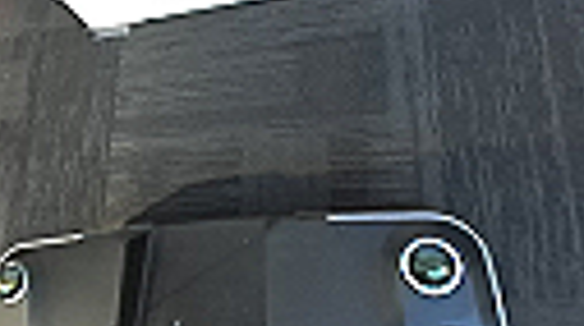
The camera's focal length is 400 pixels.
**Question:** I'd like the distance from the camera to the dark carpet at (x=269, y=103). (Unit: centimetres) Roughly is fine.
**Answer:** 80

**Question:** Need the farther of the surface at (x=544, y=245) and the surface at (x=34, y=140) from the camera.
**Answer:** surface at (x=34, y=140)

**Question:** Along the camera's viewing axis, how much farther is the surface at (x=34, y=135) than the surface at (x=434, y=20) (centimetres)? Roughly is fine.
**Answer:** 13

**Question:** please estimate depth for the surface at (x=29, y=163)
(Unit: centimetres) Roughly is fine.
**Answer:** 89

